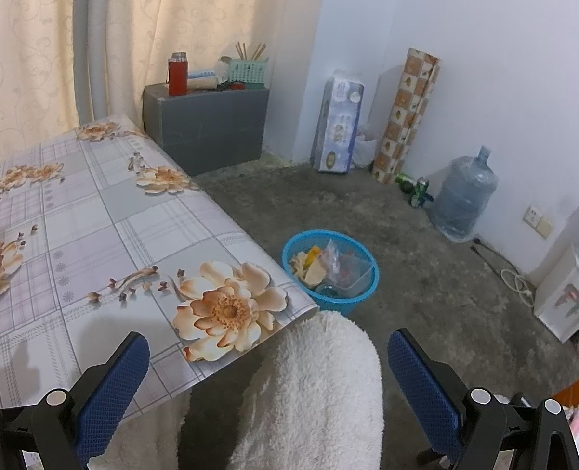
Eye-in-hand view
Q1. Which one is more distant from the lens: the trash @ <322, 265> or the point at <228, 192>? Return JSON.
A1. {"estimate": "point at <228, 192>"}

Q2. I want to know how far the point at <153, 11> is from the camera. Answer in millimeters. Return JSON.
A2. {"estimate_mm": 866}

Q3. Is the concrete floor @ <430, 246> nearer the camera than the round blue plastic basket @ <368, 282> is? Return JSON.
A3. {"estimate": false}

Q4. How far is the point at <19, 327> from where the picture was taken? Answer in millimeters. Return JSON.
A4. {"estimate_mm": 154}

